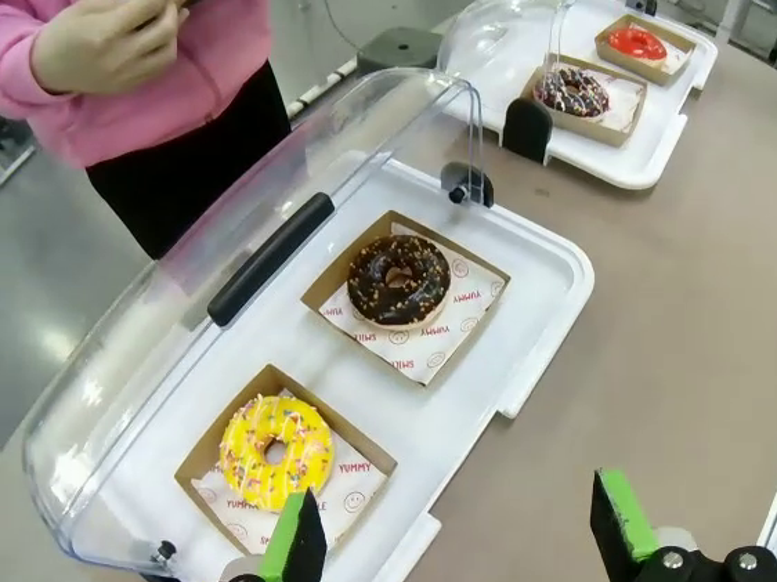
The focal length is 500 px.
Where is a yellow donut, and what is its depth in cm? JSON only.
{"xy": [268, 420], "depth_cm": 38.0}
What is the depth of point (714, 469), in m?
0.39
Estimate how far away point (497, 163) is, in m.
0.55
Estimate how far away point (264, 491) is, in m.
0.36
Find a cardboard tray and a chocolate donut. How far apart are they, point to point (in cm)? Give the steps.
Cardboard tray: pixel (271, 380), depth ≈ 40.5 cm
Chocolate donut: pixel (401, 275), depth ≈ 44.6 cm
Gap across the image ≈ 14.2 cm
Depth gap = 44.6 − 40.5 = 4.1 cm
Distance = √(gap across the image² + depth gap²) = √(14.2² + 4.1²) = 14.8 cm
